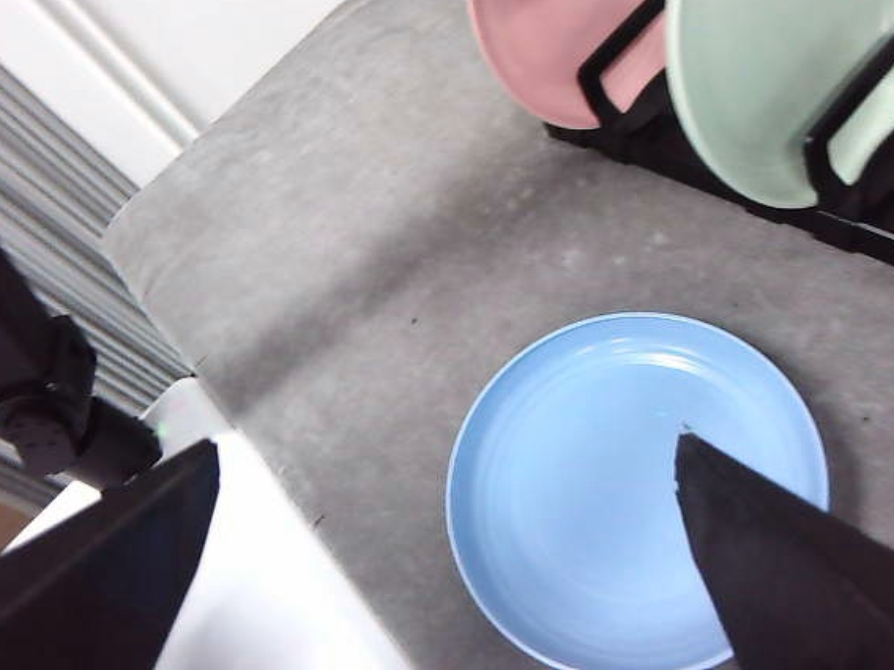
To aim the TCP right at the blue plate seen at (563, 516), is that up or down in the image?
Down
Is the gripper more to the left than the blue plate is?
Yes
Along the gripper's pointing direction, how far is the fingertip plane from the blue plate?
~216 mm
